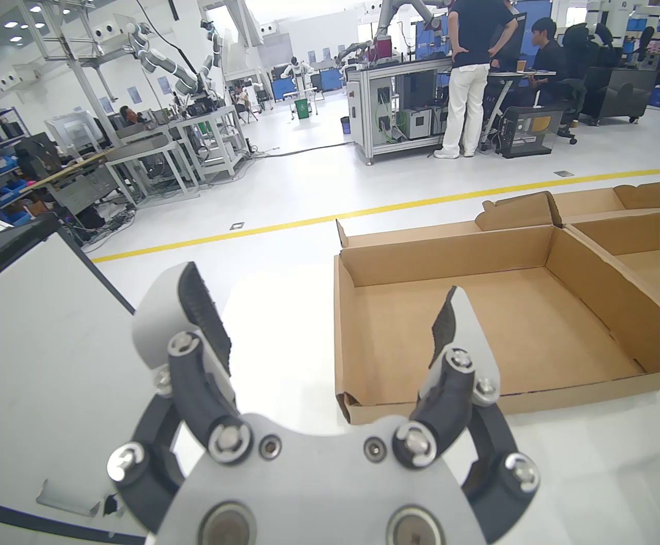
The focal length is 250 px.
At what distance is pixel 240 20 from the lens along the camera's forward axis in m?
4.80

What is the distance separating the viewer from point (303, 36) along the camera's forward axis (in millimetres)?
4812

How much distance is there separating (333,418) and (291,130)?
209.73 inches

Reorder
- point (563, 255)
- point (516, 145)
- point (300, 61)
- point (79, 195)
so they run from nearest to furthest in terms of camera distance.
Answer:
point (563, 255) < point (516, 145) < point (79, 195) < point (300, 61)

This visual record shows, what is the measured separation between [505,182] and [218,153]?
3.41m

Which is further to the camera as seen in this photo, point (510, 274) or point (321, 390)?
point (510, 274)

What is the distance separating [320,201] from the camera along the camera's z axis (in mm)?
2404

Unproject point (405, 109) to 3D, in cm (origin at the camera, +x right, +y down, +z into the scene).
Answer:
(96.6, -192.8, 278.0)

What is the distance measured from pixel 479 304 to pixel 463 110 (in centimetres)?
267.1

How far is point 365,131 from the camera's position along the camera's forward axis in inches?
106.70

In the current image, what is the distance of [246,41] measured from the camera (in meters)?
5.03

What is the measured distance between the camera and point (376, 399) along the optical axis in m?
0.26

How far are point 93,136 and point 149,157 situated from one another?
77.7 centimetres

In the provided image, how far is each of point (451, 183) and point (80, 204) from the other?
4174 mm

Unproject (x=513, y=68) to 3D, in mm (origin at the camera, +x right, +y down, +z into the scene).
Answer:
(1885, -2033, 2208)

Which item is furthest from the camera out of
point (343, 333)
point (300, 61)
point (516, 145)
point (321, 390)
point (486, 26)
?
point (300, 61)

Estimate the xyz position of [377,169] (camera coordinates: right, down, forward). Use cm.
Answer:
(61.8, -117.9, 272.0)

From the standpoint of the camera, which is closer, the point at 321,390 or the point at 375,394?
the point at 375,394

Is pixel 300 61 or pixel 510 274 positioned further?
pixel 300 61

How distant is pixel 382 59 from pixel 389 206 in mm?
1639

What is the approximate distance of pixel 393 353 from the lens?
0.969 feet

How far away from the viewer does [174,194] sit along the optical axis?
10.807 ft

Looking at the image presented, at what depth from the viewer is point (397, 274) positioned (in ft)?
1.26
